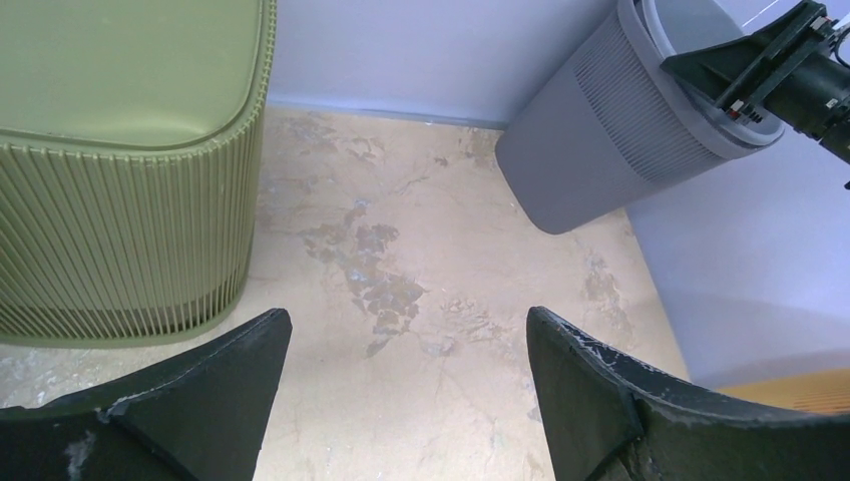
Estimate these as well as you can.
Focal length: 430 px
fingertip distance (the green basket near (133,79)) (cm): 16
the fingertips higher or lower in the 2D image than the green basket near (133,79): lower
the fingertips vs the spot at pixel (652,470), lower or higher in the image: higher
